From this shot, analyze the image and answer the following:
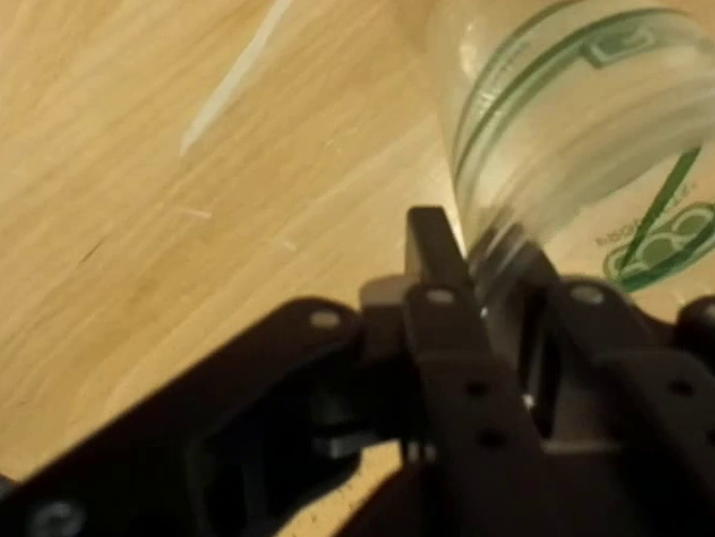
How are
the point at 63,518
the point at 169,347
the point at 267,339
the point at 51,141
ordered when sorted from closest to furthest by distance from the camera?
1. the point at 63,518
2. the point at 267,339
3. the point at 51,141
4. the point at 169,347

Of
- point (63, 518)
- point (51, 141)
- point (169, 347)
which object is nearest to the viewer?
point (63, 518)

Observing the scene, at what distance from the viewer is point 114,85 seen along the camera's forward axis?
0.761 feet

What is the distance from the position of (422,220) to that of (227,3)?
105 millimetres

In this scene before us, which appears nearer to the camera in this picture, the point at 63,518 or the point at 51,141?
the point at 63,518

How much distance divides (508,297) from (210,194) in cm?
13.8

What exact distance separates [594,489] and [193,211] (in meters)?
0.193

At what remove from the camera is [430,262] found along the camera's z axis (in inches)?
5.57

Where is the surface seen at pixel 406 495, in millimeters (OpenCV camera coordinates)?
(5, 25, 88)

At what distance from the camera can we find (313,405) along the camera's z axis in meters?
0.114

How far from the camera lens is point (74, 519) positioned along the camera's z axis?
8.1cm

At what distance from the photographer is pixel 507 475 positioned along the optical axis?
8.1 cm

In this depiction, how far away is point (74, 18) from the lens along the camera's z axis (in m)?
0.220

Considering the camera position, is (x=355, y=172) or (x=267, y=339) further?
(x=355, y=172)

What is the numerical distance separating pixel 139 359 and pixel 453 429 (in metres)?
0.223

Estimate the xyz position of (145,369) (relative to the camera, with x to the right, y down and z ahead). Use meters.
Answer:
(-0.079, 0.038, 0.294)

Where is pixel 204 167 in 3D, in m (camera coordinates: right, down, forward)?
(-0.049, -0.033, 0.251)

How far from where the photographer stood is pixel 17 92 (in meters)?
0.230

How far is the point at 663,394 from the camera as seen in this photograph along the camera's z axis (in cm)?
9.5

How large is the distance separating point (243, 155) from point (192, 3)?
5.0cm

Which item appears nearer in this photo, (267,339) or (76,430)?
(267,339)

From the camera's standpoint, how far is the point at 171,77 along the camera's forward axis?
9.17 inches

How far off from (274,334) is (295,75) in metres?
0.139
